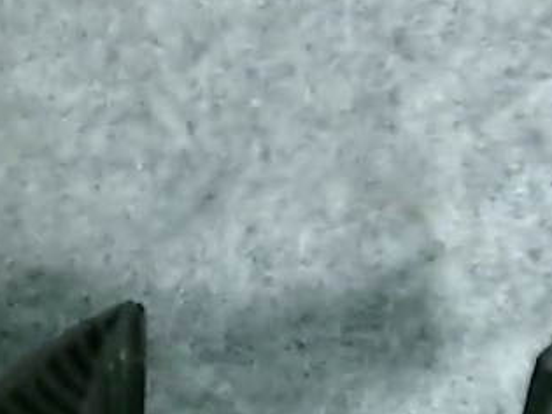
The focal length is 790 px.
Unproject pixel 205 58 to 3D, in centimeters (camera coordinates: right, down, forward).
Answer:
(-1.3, -2.7, 14.2)

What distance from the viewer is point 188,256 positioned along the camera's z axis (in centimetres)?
13.7

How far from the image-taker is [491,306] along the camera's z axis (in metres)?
0.138

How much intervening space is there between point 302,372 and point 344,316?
0.039 feet

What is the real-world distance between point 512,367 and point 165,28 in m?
0.084

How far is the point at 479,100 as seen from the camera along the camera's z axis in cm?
14.3

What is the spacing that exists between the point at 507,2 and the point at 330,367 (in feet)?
0.238

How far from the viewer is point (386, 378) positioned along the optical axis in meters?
0.136

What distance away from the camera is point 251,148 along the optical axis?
140 millimetres

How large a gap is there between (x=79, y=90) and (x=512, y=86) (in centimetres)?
7.7

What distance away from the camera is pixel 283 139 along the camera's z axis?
0.461 ft

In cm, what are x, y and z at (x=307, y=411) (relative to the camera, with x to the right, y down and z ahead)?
(0.5, 3.4, 13.5)

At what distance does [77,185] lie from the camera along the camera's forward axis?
0.138 m

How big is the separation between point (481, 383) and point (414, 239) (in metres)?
0.026

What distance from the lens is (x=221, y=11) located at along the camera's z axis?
5.63 inches

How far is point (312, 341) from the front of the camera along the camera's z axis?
0.448 feet

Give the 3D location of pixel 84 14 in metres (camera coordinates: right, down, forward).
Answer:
(-0.035, -0.035, 0.142)
